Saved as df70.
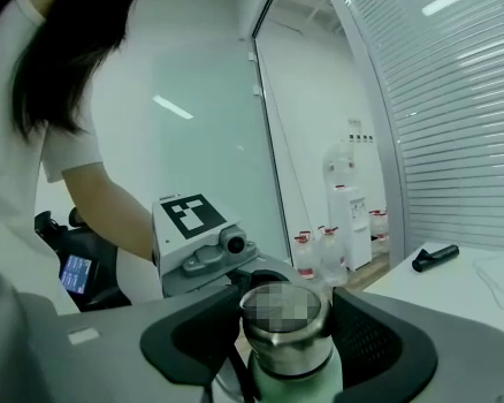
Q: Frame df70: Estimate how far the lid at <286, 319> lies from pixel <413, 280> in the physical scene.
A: 30.8 cm
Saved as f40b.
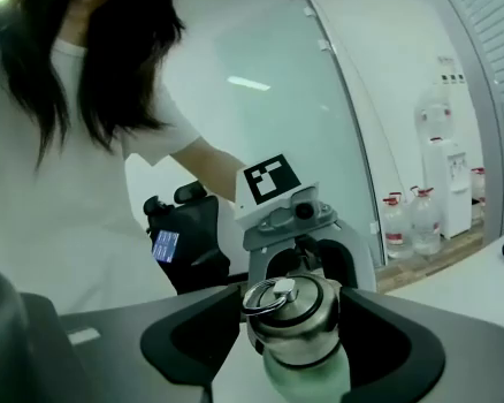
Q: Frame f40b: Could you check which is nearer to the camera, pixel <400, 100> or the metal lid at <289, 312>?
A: The metal lid at <289, 312>
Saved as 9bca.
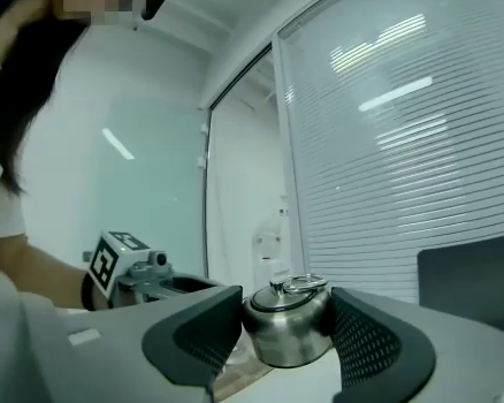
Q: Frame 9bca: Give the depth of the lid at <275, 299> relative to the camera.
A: 8.4 cm
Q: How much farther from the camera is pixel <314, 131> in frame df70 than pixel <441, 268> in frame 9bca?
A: 141.6 cm
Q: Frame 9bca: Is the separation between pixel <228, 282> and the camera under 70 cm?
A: No
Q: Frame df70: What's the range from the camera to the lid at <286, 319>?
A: 7.5 cm
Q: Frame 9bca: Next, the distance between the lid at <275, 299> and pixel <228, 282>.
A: 170.8 cm
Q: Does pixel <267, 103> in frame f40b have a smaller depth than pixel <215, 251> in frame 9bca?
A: Yes
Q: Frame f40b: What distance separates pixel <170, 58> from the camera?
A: 129.5 cm
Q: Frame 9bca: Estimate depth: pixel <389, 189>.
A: 38.9 cm
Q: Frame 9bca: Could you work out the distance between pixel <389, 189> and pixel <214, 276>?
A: 154.3 cm
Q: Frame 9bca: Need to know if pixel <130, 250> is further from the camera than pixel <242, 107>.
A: No
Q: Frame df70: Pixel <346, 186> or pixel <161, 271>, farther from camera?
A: Pixel <346, 186>
